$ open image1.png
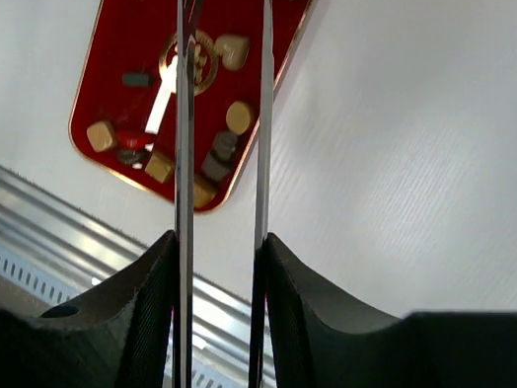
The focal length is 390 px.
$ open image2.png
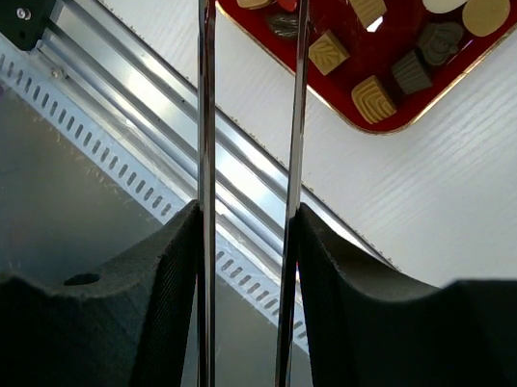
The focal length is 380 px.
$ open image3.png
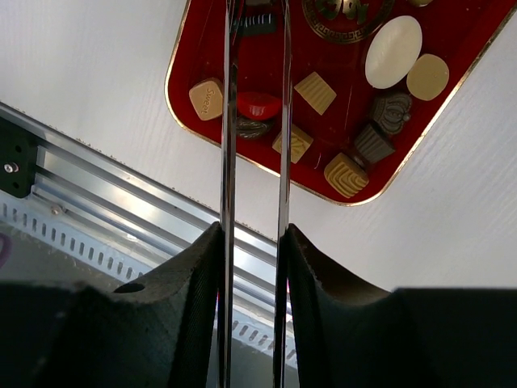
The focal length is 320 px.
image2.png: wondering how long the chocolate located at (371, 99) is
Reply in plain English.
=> Roughly 0.027 m.
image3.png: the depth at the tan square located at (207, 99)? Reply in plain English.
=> I'd say 0.220 m.
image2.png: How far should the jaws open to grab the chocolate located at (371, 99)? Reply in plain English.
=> Something like 0.019 m.
